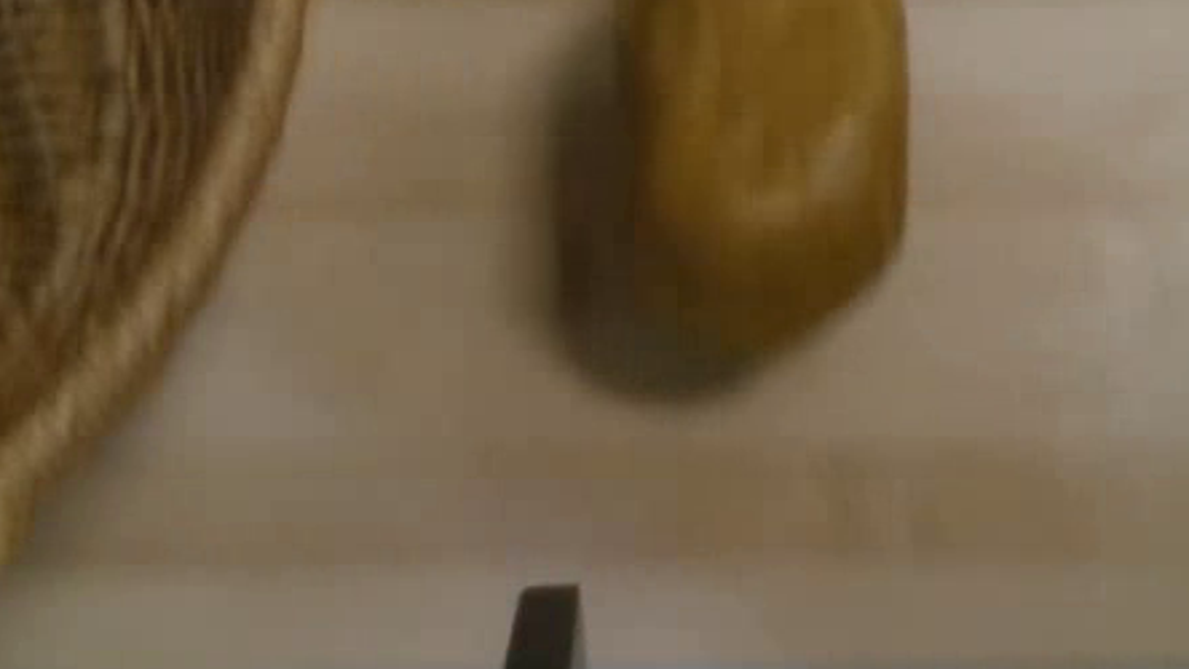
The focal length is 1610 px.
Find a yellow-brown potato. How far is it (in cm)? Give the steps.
Location: (761, 54)
Edges: (633, 126), (906, 112)
Apparent size = √((906 − 633)² + (126 − 112)²) = 273 px
Physical size ≈ 5.0 cm
Depth = focal length × physical size / apparent size = 1610 × 5.0 / 273 = 29.5 cm
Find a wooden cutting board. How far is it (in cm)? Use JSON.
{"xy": [1174, 343], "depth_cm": 33.7}
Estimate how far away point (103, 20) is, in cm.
32.9
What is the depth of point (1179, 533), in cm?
32.7
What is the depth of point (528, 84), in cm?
34.2
